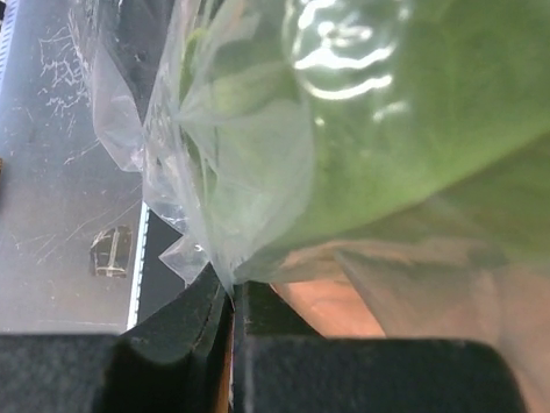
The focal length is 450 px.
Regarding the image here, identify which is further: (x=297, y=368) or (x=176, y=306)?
(x=176, y=306)

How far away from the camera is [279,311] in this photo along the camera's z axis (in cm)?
9.3

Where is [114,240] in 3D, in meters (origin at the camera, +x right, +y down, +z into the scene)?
(-0.149, 0.031, 0.413)

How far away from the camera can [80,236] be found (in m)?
0.443

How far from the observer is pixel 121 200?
1.380 feet

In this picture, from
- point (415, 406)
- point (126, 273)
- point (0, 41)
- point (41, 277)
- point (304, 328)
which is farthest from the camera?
point (0, 41)

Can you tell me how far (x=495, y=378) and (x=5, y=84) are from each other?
0.734 m

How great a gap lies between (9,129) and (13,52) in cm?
13.0

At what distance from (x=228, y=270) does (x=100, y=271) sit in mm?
332

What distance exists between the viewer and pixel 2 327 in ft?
1.591

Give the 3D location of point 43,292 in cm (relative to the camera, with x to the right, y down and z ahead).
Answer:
(-23.9, 8.9, 45.7)

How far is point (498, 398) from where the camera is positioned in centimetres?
3.2

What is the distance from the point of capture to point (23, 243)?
1.637 ft

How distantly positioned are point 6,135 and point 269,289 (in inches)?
23.82

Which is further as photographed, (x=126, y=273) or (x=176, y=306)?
(x=126, y=273)

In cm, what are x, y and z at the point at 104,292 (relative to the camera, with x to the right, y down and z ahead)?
(-15.6, 7.8, 40.5)

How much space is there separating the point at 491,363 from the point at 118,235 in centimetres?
41.1

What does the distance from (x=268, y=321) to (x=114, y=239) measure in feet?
1.176

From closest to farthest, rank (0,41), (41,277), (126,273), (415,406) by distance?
(415,406)
(126,273)
(41,277)
(0,41)

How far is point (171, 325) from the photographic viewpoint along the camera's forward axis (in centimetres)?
8.4

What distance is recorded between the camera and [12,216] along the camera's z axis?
527 millimetres

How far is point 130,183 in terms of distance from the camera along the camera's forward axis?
0.419 m
